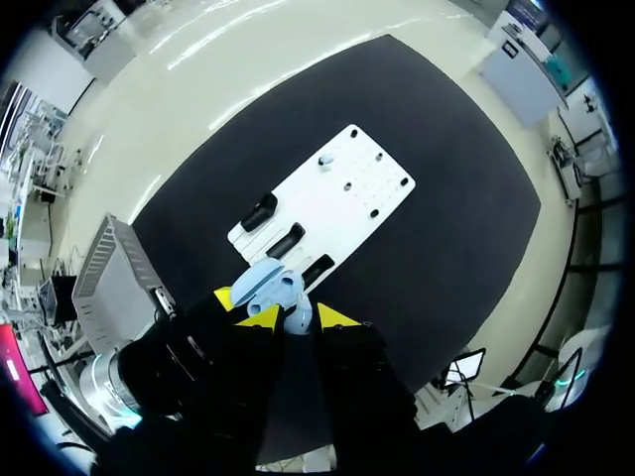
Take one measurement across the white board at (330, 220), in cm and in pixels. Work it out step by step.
True span ≈ 15.9 cm
Opposite edges: (289, 176), (357, 248)
Span in pixels = √((357 - 289)² + (248 - 176)²) = 99 px
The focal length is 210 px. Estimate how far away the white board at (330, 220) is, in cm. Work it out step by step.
Distance from the camera = focal length · true span / span in pixels = 210 · 15.9 / 99 = 33.7 cm
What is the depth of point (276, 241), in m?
0.325
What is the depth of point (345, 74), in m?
0.362
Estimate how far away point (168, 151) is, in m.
0.365
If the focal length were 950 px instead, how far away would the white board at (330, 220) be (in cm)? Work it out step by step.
Distance from the camera = focal length · true span / span in pixels = 950 · 15.9 / 99 = 152.6 cm
